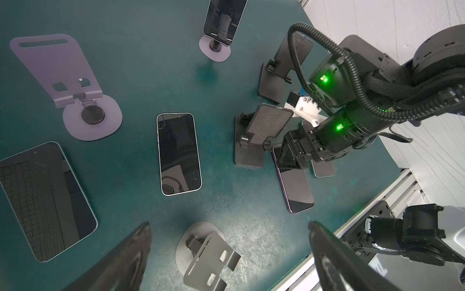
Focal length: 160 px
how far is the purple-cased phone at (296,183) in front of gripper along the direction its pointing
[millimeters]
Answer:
238 millimetres
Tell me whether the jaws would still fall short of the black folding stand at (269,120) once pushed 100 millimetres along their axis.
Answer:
yes
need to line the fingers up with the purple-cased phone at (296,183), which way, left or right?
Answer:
right
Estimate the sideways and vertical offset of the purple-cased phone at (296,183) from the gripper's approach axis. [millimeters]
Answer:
160 millimetres to the right, 172 millimetres down
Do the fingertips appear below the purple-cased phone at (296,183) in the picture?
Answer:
yes
